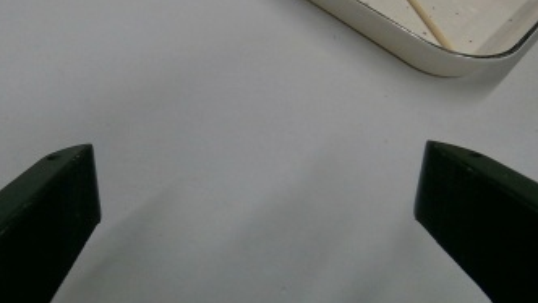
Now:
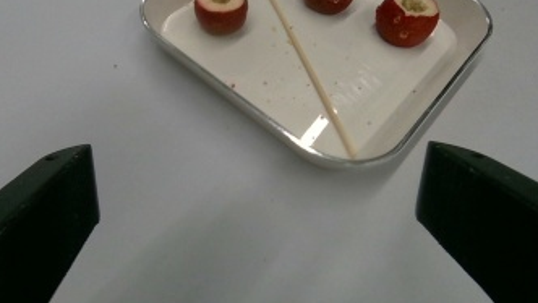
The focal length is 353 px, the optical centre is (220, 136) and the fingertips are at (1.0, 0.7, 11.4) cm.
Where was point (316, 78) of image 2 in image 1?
[414, 2]
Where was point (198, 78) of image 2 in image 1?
out of view
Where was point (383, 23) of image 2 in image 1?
out of view
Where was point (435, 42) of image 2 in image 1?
out of view
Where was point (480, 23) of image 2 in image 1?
out of view
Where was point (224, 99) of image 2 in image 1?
[329, 14]
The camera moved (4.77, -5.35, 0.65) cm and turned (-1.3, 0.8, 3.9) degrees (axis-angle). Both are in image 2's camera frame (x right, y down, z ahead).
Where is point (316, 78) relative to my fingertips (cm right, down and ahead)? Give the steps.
Match in image 1: (414, 2)
Lens distortion: small
Without the rotation = (414, 2) rotated by (1.3, -0.8, -3.9) degrees = (400, -19)
Parallax in y = -19 - 78 = -97 px
Pixels from centre = -19 - 136 = -155 px
Depth = (focal length * move down - pixels from centre * move ahead) / parallax = (353 * (-5.35) - (-155) * 0.65) / (-97) = (-1888.55 - (-100.75)) / (-97) = -1787.8 / (-97) = 18.4 cm
Right of the camera = (x - centre x) * depth / focal length = (316 - 220) * 18.4 / 353 = 5.0 cm
Down from the camera = (y - centre y) * depth / focal length = (78 - 136) * 18.4 / 353 = -3.0 cm
From the fingertips = (right, down, depth) - fingertips = (5.0, -3.0, 18.4) - (1.0, 0.7, 11.4) = (4.0, -3.7, 7.0) cm
Between the fingers? no
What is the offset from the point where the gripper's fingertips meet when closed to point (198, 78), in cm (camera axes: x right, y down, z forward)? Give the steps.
Match in image 1: out of view, so can't triangulate
Depth by eye ≈ 18.3 cm
Right of the camera = (x - centre x) * depth / focal length = (198 - 220) * 18.3 / 353 = -1.1 cm
Down from the camera = (y - centre y) * depth / focal length = (78 - 136) * 18.3 / 353 = -3.0 cm
From the fingertips = (right, down, depth) - fingertips = (-1.1, -3.0, 18.3) - (1.0, 0.7, 11.4) = (-2.1, -3.7, 6.9) cm
Between the fingers? no
